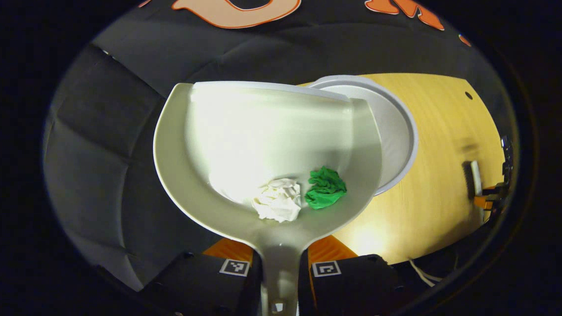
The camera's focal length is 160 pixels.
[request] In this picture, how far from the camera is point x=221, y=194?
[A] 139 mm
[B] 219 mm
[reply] A
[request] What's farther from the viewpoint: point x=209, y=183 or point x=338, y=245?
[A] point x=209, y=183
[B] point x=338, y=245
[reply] A
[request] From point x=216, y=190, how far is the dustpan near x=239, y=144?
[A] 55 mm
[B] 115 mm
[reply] A
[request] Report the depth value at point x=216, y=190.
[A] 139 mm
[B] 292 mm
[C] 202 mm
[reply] A
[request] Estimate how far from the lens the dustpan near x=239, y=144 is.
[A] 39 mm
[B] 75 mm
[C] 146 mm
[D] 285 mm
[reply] C
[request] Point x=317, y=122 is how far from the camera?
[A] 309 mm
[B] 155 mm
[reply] B
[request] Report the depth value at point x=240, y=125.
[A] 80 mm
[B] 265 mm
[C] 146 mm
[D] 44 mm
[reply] C
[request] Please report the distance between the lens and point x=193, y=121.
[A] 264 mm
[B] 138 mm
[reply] B
